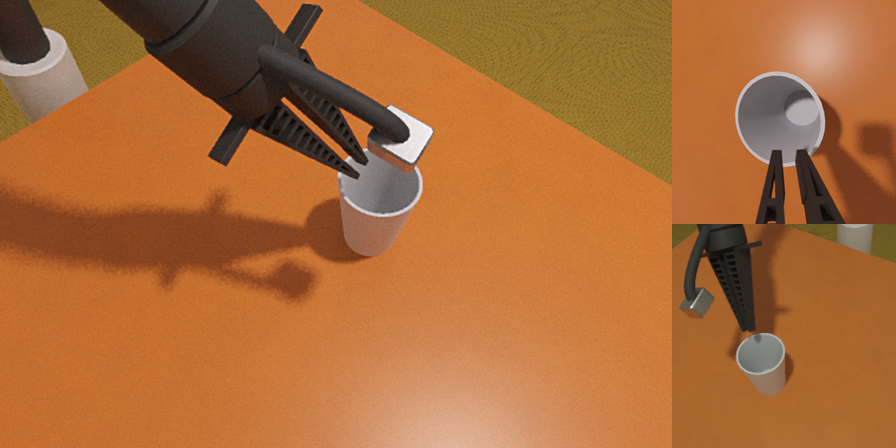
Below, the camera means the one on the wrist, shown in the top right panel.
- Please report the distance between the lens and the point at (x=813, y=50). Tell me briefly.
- Approximately 19.8 centimeters.
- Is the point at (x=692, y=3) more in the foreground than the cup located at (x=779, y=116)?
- no
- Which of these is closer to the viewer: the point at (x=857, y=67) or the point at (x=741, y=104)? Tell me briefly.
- The point at (x=741, y=104) is nearer the lens.
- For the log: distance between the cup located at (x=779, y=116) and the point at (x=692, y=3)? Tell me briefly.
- My estimate is 24.8 centimeters.
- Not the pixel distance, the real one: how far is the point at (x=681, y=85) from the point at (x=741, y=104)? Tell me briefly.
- About 22.5 centimeters, straight-line.
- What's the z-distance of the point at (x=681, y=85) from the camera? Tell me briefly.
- It's roughly 28.6 centimeters from the lens.
